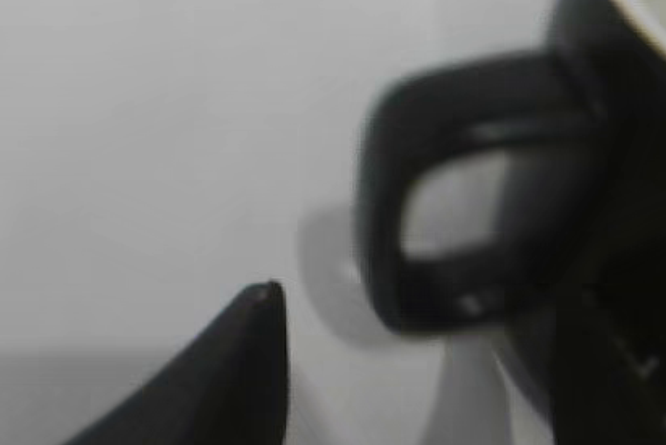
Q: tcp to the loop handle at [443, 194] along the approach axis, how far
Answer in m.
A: 0.057
